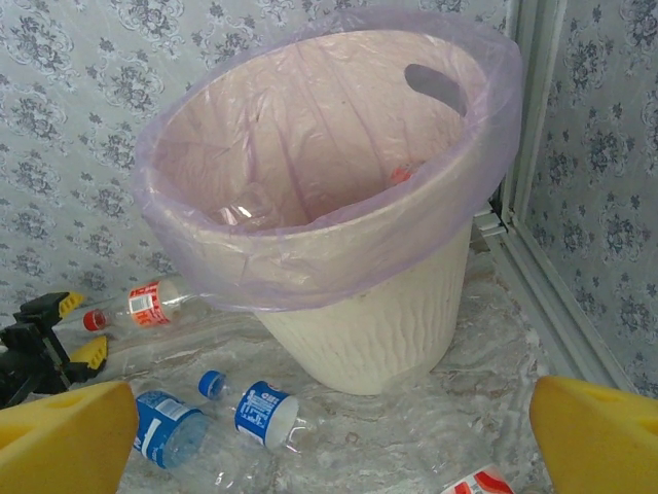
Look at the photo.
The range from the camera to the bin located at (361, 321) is 0.308 m.
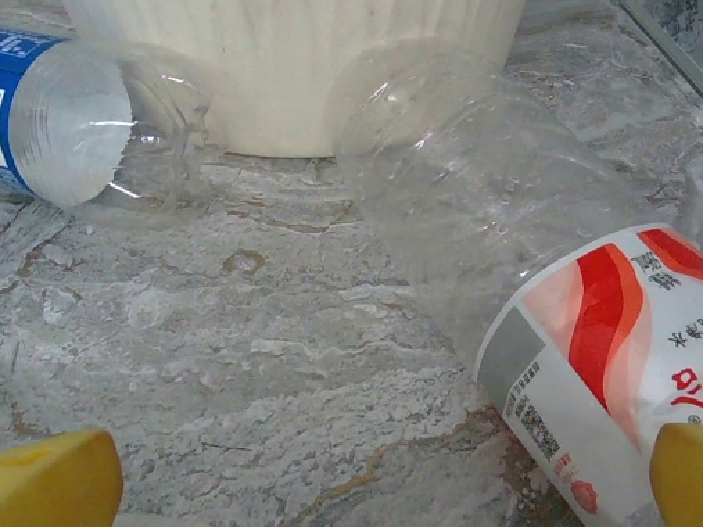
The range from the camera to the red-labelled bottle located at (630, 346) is 0.107 m.
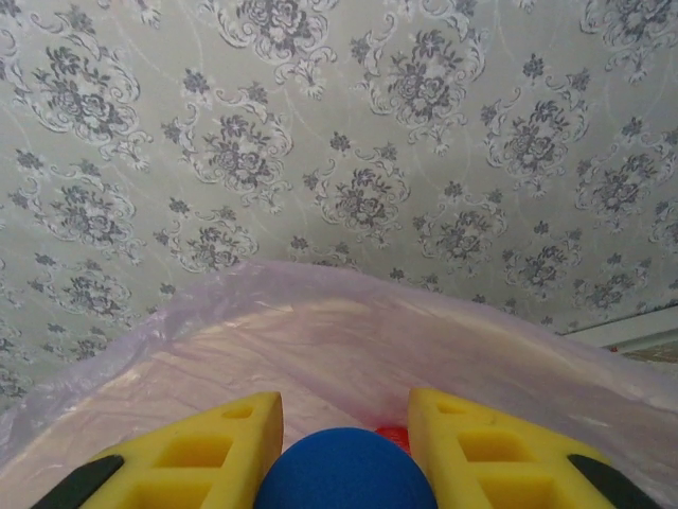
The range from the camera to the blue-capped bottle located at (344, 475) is 0.065 m.
